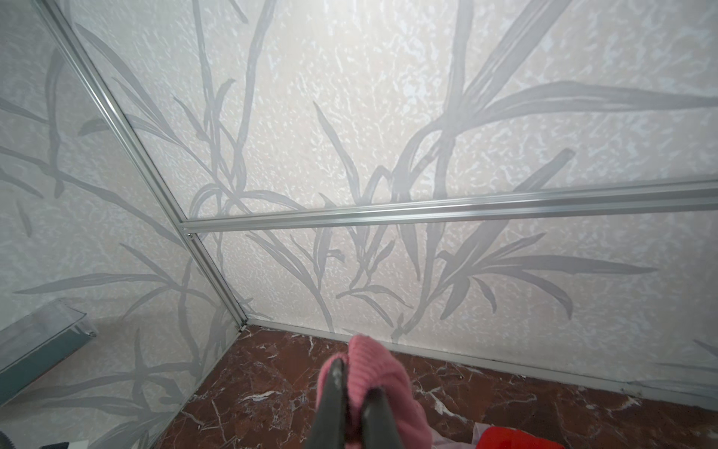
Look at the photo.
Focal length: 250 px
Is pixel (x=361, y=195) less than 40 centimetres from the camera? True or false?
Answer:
false
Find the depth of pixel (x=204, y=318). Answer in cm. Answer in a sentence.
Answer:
Seen from the camera, pixel (x=204, y=318) lies at a depth of 85.7 centimetres.
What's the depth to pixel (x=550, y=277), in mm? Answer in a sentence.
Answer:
The depth of pixel (x=550, y=277) is 457 millimetres.
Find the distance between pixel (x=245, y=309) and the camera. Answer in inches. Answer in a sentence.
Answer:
Measured from the camera, pixel (x=245, y=309) is 37.2 inches away.
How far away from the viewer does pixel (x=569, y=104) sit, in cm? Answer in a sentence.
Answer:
Measured from the camera, pixel (x=569, y=104) is 33.5 centimetres away.
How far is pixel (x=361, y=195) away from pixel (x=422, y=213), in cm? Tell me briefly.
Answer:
Straight-line distance, pixel (x=361, y=195) to pixel (x=422, y=213): 13.1 centimetres.
